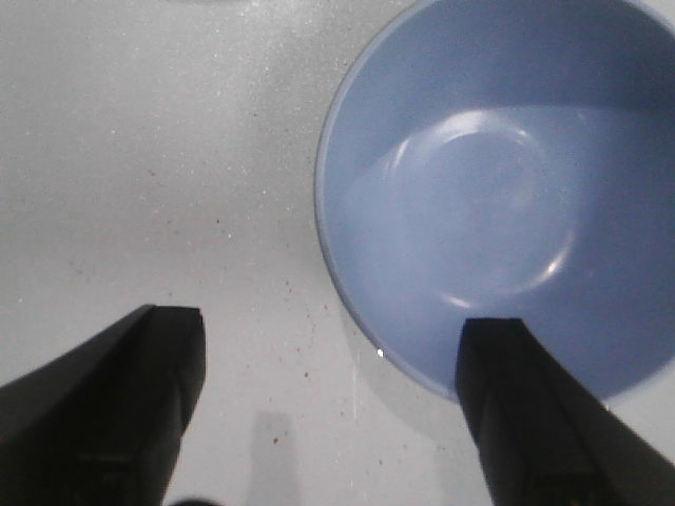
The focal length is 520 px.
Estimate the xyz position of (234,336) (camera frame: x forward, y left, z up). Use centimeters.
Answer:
(21.7, 4.3, -4.5)

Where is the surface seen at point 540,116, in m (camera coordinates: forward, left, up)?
(0.215, -0.083, 0.047)

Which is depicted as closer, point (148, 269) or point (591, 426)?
point (591, 426)

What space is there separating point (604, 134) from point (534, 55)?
0.138 ft

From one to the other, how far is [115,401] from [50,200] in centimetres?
16.5

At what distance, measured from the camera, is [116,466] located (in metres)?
0.072

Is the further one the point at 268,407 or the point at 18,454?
the point at 268,407

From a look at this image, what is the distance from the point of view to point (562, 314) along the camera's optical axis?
200 millimetres

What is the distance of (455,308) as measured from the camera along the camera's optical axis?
0.215m

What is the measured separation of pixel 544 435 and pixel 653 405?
0.177 meters

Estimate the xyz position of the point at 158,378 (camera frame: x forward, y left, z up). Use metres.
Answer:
(0.088, 0.030, -0.025)

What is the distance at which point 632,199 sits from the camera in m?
0.195

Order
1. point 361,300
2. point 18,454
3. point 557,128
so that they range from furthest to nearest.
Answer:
point 557,128 → point 361,300 → point 18,454

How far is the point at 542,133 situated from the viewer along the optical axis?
218mm

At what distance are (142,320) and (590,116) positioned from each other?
18.1cm

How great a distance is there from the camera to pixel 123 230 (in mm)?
218

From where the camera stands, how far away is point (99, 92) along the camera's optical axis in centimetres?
22.0

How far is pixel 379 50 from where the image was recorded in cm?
16.7

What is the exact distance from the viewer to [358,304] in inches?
6.38

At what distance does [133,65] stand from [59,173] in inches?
2.15

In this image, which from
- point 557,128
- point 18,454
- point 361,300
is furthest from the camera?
point 557,128

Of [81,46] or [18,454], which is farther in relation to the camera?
[81,46]

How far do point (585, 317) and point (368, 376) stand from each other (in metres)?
0.087
